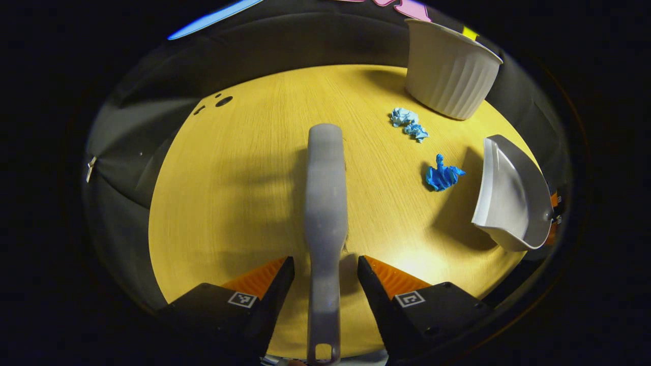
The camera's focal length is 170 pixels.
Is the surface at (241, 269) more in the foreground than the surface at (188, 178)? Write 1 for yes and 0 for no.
1
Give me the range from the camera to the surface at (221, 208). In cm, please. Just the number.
17.9
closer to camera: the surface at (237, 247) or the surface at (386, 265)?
surface at (386, 265)
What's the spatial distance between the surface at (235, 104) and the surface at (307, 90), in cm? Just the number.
17.3
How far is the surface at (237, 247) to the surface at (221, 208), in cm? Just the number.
6.3
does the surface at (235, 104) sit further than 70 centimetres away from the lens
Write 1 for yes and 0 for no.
0
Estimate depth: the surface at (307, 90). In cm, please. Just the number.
30.1
